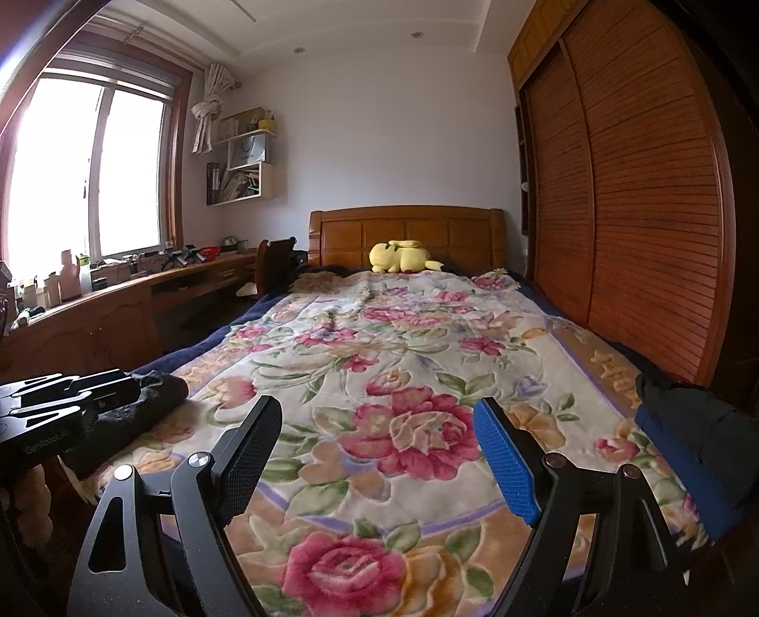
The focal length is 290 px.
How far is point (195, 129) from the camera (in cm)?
152.1
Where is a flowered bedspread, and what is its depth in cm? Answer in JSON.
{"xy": [378, 509], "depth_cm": 34.8}
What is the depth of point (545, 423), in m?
0.517
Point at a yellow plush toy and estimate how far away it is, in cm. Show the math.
Location: (396, 256)
Edges: (369, 257), (429, 255)
Apparent size = sqrt((429 - 369)**2 + (257 - 255)**2) = 60 px
Real size ~ 38.7 cm
Distance = focal length * real size / apparent size = 290 * 38.7 / 60 = 187.1 cm
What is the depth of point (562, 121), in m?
0.944
